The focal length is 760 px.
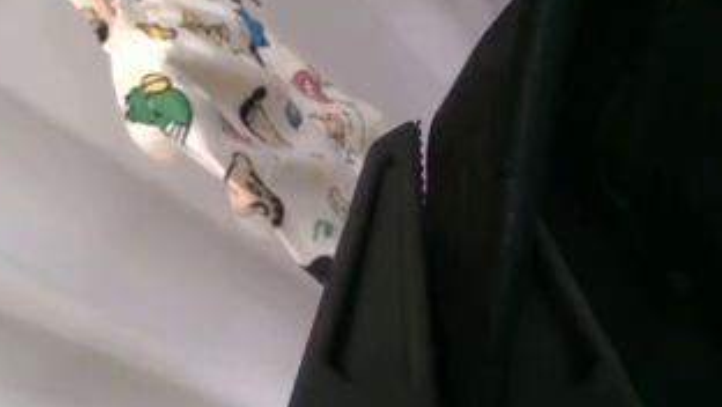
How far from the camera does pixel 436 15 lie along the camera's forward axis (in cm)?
126.9

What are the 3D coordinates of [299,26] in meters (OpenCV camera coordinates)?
(-0.090, -0.256, 1.089)

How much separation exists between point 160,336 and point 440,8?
2.289 feet

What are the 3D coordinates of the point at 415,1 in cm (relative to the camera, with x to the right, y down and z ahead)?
(8.8, -33.1, 122.6)

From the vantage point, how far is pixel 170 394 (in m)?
1.211

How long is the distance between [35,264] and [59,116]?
19.9 cm

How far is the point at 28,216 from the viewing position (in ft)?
3.068

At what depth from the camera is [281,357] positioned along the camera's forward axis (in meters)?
1.355

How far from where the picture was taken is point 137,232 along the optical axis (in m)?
1.058

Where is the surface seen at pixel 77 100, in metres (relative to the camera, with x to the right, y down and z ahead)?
(-0.345, -0.126, 0.917)

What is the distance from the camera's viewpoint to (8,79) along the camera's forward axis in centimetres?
84.8

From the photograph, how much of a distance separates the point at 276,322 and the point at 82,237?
419 millimetres

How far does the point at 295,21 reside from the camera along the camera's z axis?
42.66 inches

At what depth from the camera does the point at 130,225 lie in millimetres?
1047

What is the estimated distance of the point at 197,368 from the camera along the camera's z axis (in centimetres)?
123.8
